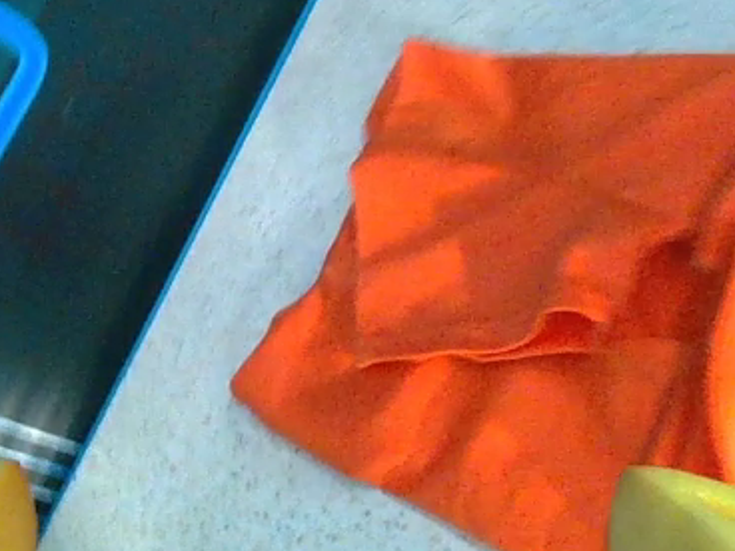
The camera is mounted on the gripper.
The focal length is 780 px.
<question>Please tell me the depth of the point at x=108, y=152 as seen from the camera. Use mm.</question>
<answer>531 mm</answer>
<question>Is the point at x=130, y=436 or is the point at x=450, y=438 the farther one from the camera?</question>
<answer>the point at x=130, y=436</answer>
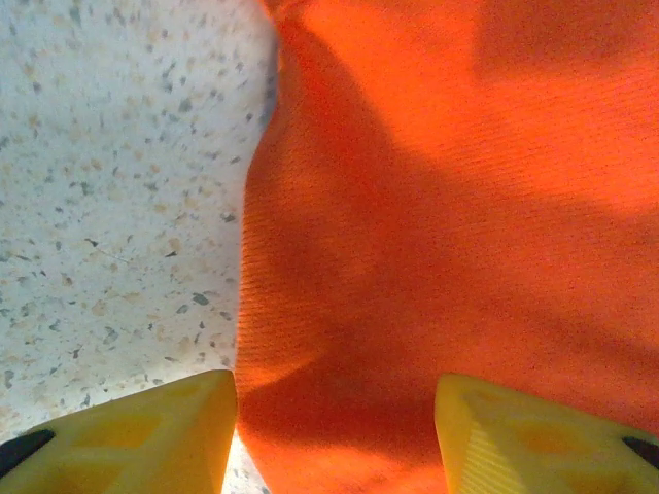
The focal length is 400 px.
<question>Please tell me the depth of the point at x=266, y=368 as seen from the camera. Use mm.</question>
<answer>111 mm</answer>
